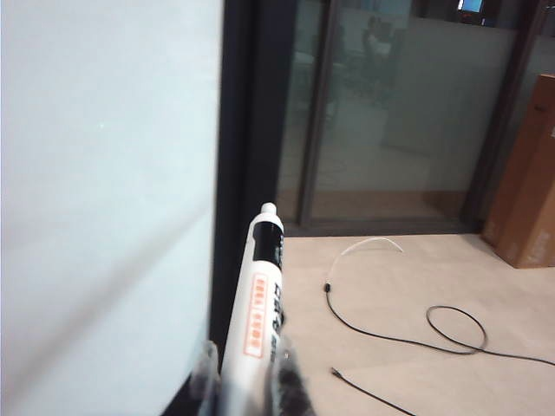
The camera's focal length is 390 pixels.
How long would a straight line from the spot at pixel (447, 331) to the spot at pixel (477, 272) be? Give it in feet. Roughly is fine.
2 ft

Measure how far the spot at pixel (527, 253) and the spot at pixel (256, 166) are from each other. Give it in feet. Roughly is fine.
7 ft

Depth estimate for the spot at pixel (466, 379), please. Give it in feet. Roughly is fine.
4 ft

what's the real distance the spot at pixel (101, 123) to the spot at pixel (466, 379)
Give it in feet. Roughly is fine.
5 ft

